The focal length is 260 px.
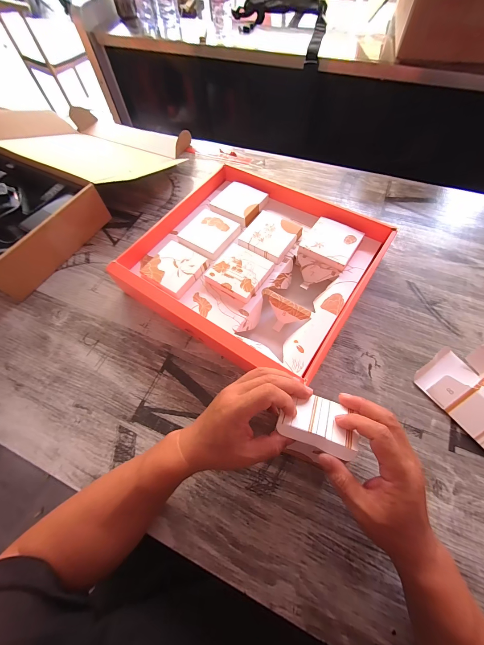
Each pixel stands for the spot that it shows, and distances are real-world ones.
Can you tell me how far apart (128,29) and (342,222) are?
1241mm

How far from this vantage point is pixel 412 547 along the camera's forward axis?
0.237 metres

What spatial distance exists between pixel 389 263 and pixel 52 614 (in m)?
0.631

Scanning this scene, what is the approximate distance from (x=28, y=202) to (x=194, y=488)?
26.23 inches

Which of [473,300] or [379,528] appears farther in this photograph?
[473,300]

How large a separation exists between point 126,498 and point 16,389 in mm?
290

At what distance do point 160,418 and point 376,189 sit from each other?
25.52 inches

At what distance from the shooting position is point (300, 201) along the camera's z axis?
0.523m

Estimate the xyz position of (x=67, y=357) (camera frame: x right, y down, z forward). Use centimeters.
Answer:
(-29.4, 5.9, 44.5)

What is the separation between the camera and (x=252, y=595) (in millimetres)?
297

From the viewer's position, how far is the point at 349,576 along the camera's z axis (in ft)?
0.989

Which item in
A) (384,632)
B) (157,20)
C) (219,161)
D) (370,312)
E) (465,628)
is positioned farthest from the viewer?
(157,20)

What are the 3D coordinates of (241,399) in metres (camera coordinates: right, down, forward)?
(0.000, 0.080, 0.272)

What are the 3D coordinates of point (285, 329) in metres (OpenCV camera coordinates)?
(0.072, 0.012, 0.439)

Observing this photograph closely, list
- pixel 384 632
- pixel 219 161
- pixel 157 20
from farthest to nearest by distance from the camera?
1. pixel 157 20
2. pixel 219 161
3. pixel 384 632

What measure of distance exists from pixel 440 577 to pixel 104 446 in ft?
1.323

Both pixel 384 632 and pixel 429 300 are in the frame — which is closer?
pixel 384 632

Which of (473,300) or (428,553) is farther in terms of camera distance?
(473,300)

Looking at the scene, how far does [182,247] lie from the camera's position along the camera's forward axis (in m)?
0.474

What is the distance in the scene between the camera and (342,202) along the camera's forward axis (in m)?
0.587

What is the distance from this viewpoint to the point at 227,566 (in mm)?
310

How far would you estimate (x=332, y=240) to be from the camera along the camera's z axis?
1.513 ft

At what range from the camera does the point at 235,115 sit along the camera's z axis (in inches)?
71.09
